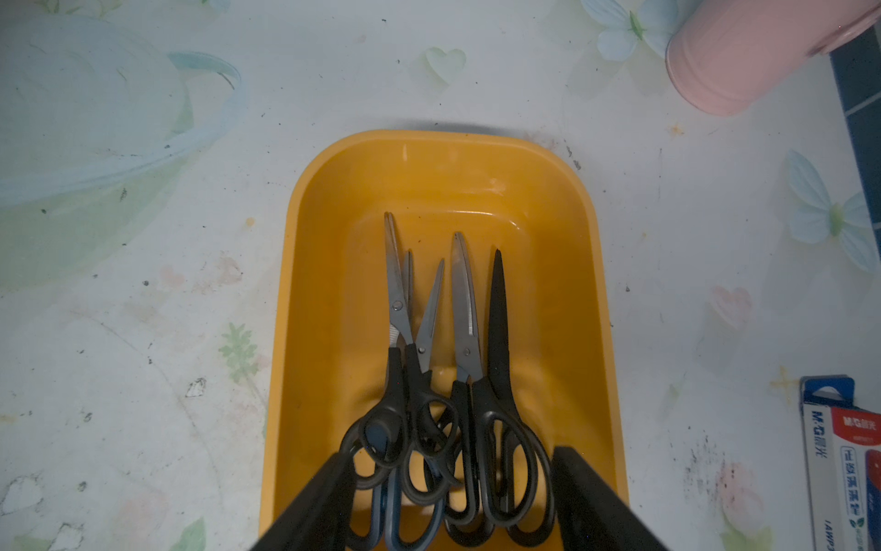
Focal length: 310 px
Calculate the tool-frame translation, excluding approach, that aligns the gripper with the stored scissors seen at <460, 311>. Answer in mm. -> 10 right, then 23 down
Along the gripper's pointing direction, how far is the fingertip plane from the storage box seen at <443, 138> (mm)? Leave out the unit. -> 133
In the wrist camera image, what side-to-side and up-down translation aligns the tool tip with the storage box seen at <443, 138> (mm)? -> 2 left, then 78 up
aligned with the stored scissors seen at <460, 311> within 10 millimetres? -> No
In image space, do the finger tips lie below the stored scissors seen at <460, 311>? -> Yes
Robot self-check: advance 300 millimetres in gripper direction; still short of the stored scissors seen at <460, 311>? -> No
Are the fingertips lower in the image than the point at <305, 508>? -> No
